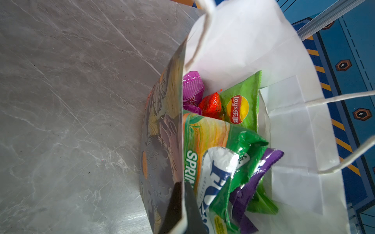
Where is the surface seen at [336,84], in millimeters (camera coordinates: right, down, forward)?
(663, -124, 569)

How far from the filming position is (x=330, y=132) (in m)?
0.127

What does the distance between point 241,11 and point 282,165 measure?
0.536 feet

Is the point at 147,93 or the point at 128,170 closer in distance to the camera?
the point at 128,170

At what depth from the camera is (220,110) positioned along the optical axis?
0.213 metres

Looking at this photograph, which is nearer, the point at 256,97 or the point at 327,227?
the point at 327,227

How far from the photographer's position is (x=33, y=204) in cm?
23.7

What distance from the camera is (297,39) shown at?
12.9 cm

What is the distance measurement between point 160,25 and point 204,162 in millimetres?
436

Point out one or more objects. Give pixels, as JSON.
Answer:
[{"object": "white cord handle", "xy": [334, 98]}]

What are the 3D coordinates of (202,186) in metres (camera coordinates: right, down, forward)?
(0.016, 0.058, 0.113)

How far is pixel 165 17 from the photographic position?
1.398ft

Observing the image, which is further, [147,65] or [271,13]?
[147,65]

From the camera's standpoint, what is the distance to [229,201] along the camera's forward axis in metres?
0.148

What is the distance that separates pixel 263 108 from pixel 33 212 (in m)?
0.419

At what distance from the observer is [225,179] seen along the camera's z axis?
0.342ft

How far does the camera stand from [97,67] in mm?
323

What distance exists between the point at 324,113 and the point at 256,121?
61 mm
